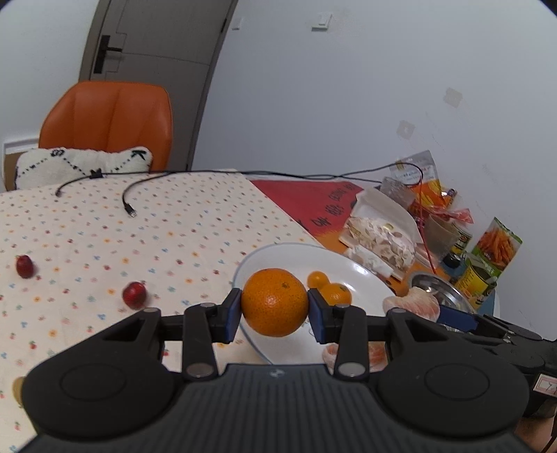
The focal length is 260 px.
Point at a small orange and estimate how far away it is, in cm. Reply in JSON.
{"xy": [318, 279], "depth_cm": 31.0}
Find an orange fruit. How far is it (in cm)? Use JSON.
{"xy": [275, 305], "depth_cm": 12.6}
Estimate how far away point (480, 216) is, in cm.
58.9
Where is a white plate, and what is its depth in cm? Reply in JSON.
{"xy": [300, 260], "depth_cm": 32.7}
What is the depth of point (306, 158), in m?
1.05
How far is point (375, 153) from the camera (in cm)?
82.6
